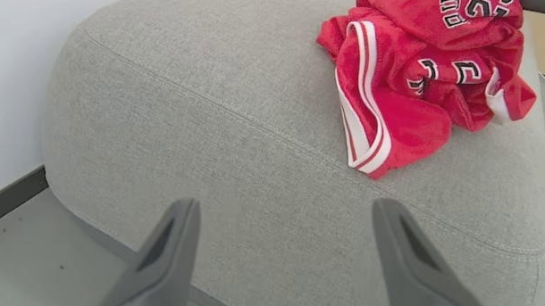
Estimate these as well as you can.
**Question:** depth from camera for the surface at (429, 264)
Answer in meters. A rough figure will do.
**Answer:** 0.08 m or so.

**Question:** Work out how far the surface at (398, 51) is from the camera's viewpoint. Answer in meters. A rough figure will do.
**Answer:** It's roughly 0.33 m from the lens.

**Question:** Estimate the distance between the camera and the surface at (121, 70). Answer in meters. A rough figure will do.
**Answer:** That's 0.40 m.

